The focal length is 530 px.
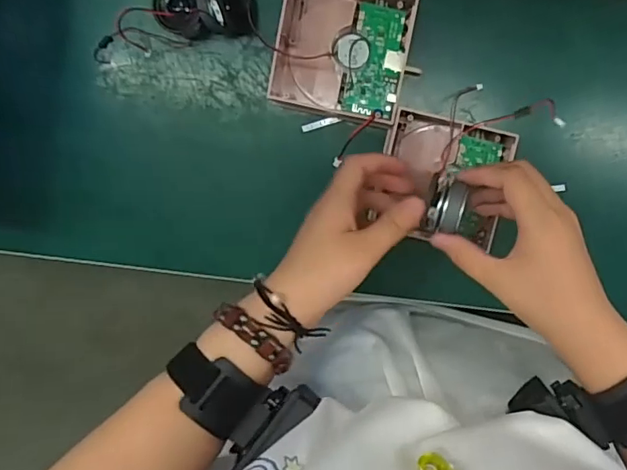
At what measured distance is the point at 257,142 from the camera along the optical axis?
467mm

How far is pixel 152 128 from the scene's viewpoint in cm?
47.1

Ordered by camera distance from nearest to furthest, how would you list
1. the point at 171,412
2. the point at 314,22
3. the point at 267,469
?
the point at 267,469, the point at 171,412, the point at 314,22

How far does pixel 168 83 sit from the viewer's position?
456 millimetres

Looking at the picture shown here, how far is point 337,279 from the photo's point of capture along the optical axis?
0.322m

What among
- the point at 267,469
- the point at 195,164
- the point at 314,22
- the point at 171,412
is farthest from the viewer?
the point at 195,164

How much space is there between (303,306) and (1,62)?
337mm

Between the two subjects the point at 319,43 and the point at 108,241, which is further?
the point at 108,241

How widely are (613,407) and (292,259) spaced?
0.206m

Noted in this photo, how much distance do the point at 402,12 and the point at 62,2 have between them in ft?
0.917

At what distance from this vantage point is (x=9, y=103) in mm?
466

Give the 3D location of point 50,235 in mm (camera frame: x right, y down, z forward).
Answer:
(-215, -1, 472)

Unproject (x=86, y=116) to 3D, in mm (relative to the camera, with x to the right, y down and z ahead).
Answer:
(-191, -102, 477)

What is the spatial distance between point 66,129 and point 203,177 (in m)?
0.120

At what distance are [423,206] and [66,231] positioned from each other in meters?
0.314

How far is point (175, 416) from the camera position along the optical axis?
0.304 meters

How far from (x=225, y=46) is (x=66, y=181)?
17.8 cm

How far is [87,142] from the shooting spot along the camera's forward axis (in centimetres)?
48.1

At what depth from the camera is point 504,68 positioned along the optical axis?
0.471m

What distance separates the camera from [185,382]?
31.4cm

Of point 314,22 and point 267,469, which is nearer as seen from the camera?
point 267,469

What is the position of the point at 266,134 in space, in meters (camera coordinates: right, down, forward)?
(-0.039, -0.087, 0.462)

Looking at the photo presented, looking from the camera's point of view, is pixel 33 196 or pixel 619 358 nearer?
pixel 619 358
